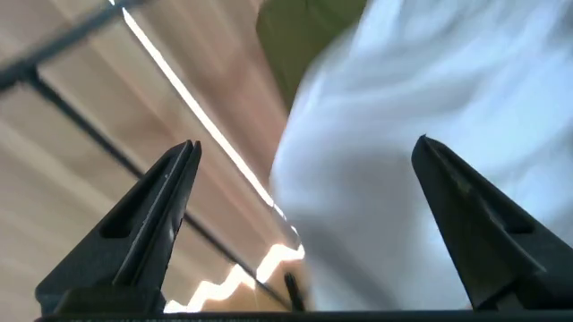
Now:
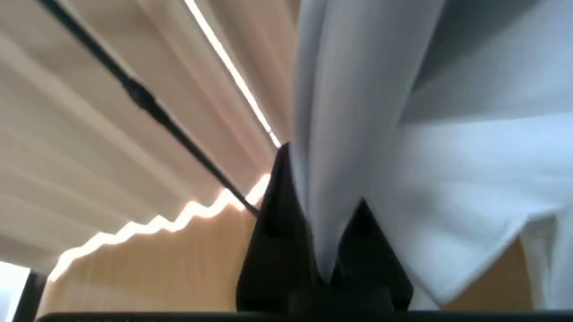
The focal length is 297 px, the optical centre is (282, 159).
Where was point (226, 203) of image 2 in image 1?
[239, 282]
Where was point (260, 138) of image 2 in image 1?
[262, 211]
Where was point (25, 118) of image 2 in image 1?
[53, 218]
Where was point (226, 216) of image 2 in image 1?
[240, 296]
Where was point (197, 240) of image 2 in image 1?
out of view
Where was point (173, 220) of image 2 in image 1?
[186, 303]
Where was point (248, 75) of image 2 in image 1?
[248, 159]
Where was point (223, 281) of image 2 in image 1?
out of view
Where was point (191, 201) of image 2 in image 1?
[203, 281]
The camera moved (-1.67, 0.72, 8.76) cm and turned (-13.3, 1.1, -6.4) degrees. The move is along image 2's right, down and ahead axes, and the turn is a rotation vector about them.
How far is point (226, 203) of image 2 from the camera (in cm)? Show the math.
Match in image 1: (239, 282)
Lens distortion: small
Without the rotation = (239, 282) rotated by (13.3, -1.1, 6.4) degrees = (227, 202)
Parallax in x = 227 - 226 = 1 px, too small to triangulate
Estimated depth ~ 136.1 cm
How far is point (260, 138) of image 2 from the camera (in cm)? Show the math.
Match in image 1: (262, 211)
Lens distortion: small
Without the rotation = (262, 211) rotated by (13.3, -1.1, 6.4) degrees = (255, 139)
Parallax in x = 255 - 260 = -5 px, too small to triangulate
Estimated depth ~ 105.0 cm
